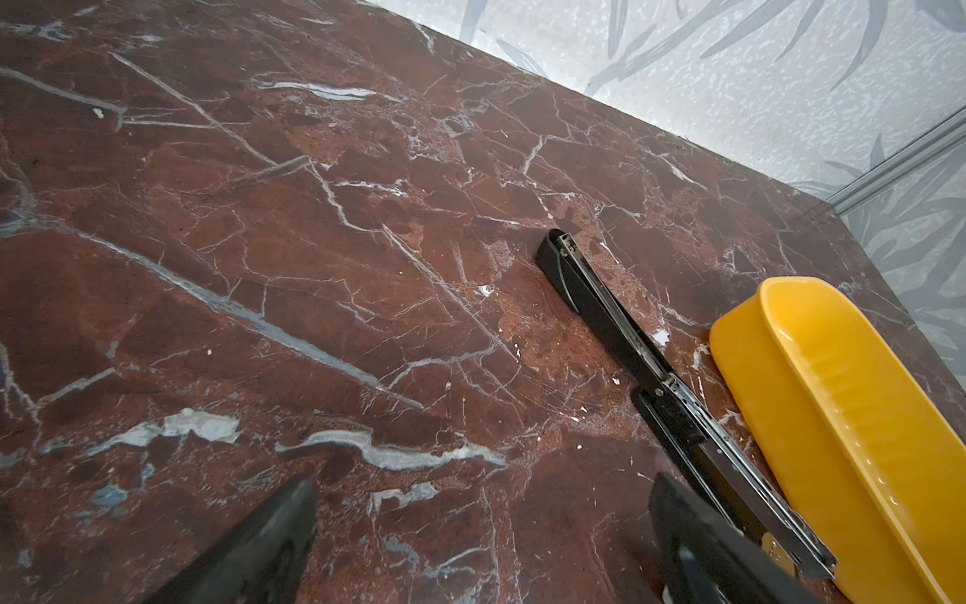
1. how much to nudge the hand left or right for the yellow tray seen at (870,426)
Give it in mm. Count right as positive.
377
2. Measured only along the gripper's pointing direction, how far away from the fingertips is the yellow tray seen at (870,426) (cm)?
17.4
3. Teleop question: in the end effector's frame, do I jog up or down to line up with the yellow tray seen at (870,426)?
down
